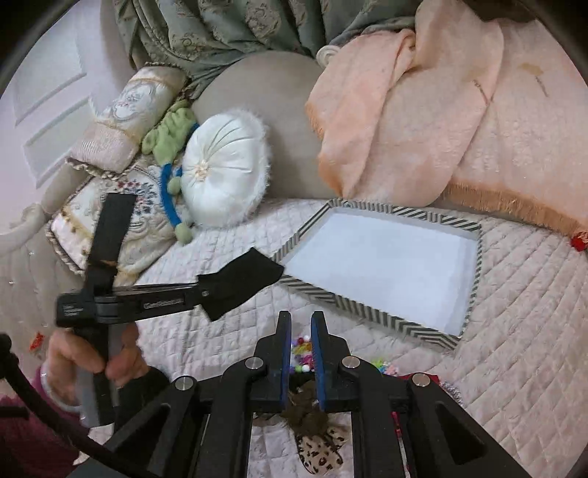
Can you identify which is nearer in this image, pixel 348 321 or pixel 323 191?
pixel 348 321

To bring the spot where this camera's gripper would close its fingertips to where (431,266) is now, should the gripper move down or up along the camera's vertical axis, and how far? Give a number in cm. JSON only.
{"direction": "up", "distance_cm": 2.8}

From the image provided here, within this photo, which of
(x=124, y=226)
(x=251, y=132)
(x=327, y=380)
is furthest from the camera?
(x=251, y=132)

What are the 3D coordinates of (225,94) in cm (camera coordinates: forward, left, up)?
(60.1, 24.1, 57.3)

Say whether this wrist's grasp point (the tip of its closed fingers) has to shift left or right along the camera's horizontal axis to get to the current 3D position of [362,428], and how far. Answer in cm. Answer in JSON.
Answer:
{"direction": "right", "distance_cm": 1.7}

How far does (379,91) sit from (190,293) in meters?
0.485

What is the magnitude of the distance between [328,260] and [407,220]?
0.563ft

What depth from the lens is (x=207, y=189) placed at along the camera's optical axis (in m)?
0.603

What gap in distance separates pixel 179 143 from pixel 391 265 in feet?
2.902

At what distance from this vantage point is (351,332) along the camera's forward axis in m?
0.281

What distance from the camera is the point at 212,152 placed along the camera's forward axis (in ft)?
1.869

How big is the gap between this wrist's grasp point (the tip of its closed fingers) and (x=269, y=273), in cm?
12.9

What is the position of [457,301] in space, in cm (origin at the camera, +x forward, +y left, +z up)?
(24.8, -22.0, -5.5)

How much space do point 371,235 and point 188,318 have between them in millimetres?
382

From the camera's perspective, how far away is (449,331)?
225 mm

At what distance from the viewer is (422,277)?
301mm

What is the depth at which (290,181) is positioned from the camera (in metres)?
0.656

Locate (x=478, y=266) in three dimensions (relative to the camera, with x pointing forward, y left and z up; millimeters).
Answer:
(245, -259, -7)

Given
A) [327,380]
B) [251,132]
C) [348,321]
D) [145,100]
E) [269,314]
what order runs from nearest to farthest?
[327,380]
[348,321]
[269,314]
[251,132]
[145,100]

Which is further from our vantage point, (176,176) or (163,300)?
(176,176)

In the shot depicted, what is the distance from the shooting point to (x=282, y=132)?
0.563 meters

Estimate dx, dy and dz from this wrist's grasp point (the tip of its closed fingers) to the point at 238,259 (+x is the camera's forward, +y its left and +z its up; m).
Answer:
(0.123, 0.066, 0.038)

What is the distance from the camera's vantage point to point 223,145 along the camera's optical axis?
1.790 feet

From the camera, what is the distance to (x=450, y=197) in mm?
367

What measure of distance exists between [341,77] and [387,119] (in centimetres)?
15.2

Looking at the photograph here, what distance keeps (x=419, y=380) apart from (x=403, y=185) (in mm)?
441

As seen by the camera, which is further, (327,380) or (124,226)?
(124,226)
